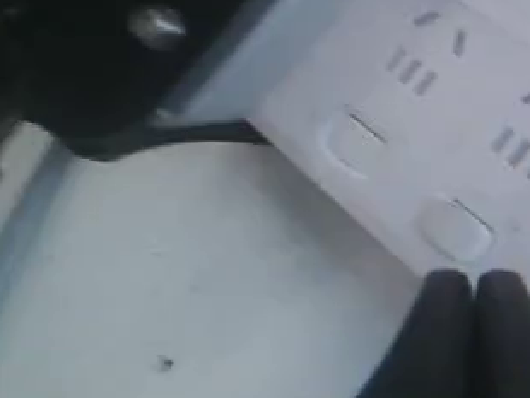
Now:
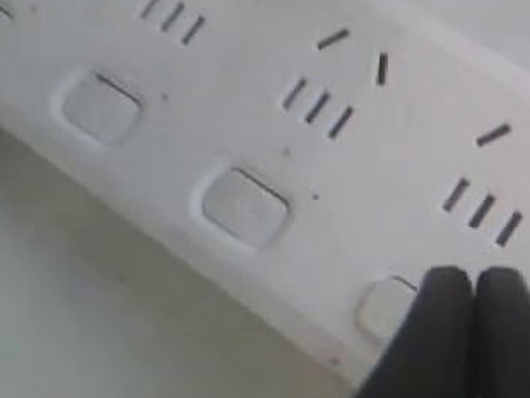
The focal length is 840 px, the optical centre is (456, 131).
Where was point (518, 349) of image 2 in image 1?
on the gripper
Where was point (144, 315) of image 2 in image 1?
out of view
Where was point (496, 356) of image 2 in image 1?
on the gripper
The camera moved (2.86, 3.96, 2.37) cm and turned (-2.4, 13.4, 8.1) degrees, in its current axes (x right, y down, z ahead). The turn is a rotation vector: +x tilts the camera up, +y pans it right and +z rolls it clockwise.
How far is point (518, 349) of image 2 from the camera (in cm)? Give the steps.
Match in image 1: it moves with the camera, so can't triangulate
Estimated depth ≈ 9.7 cm
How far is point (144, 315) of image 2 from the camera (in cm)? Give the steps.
Match in image 1: out of view, so can't triangulate
Estimated depth ≈ 19.7 cm
